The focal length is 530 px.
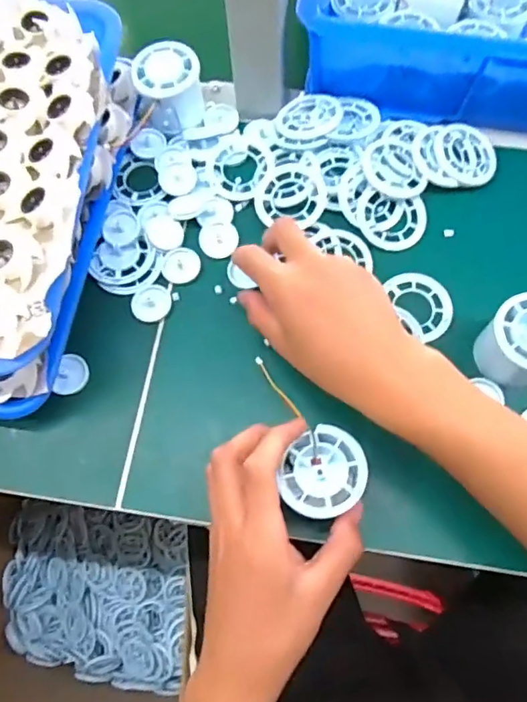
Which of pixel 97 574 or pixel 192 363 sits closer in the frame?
pixel 192 363

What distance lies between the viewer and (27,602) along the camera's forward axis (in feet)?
2.884

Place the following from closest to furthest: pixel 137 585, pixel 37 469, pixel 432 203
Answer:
pixel 37 469
pixel 432 203
pixel 137 585

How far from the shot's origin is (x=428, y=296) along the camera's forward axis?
0.419 meters

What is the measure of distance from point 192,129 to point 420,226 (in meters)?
0.216

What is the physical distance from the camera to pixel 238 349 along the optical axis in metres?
0.418

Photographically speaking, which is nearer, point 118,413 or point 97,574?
point 118,413

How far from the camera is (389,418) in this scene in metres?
0.306

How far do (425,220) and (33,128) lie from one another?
0.316m

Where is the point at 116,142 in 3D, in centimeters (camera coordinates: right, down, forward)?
(-12.2, -17.4, 44.3)

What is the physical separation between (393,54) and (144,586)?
0.803 metres

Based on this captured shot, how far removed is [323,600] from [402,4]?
1.555 feet

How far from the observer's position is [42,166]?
382 millimetres

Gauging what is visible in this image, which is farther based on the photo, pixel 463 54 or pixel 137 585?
pixel 137 585

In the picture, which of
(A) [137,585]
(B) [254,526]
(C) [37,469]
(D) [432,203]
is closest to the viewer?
(B) [254,526]

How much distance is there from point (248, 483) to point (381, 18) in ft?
1.306

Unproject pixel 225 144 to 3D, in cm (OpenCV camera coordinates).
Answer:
(-3.3, -18.0, 46.3)

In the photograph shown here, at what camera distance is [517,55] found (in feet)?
1.307

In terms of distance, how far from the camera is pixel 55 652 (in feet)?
2.777

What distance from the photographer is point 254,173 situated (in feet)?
1.508

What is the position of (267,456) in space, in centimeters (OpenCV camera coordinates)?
(0.3, 6.2, 31.2)

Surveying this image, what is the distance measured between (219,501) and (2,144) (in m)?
0.304

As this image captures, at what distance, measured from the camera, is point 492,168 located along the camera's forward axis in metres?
0.450
